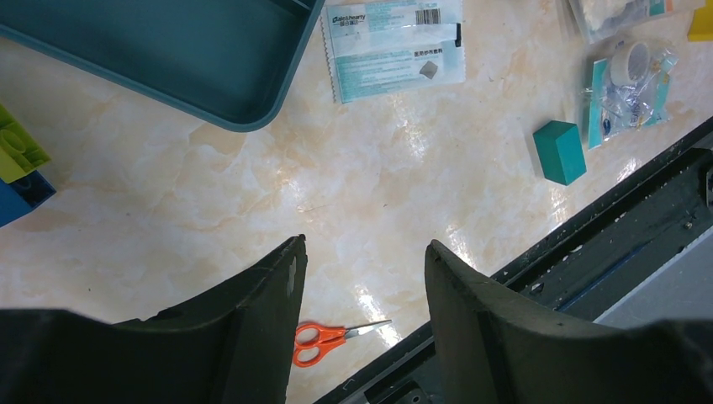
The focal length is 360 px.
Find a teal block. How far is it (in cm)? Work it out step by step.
Location: (557, 143)
Opposite edges: (553, 121), (568, 184)
Size in pixels = √((568 - 553)² + (184 - 121)²) = 65 px
Actual size ≈ 5.7 cm
Depth = focal length · actual size / size in pixels = 360 · 5.7 / 65 = 31.6 cm
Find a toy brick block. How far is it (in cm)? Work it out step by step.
Location: (23, 194)
Opposite edges: (14, 181), (29, 211)
Size in pixels = √((29 - 14)² + (211 - 181)²) = 34 px
Actual size ≈ 1.7 cm
Depth = focal length · actual size / size in pixels = 360 · 1.7 / 34 = 18.0 cm
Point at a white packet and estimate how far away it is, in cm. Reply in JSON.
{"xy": [392, 39], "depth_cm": 24.5}
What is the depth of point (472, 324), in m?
0.082
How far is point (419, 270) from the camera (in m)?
0.322
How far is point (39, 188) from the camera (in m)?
0.194
